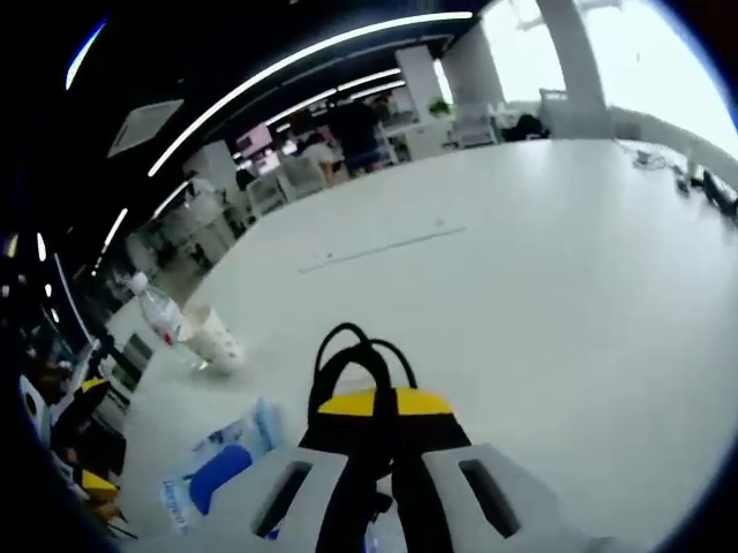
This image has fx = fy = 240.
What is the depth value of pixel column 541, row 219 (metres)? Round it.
Around 0.31 m
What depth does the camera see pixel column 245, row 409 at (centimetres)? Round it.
Around 22 cm
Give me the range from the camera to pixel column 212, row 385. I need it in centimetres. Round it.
Around 26 cm
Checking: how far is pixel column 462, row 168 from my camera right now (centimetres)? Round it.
Around 61 cm
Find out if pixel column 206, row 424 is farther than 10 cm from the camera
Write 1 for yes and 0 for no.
1
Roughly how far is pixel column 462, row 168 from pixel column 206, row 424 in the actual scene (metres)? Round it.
Around 0.78 m
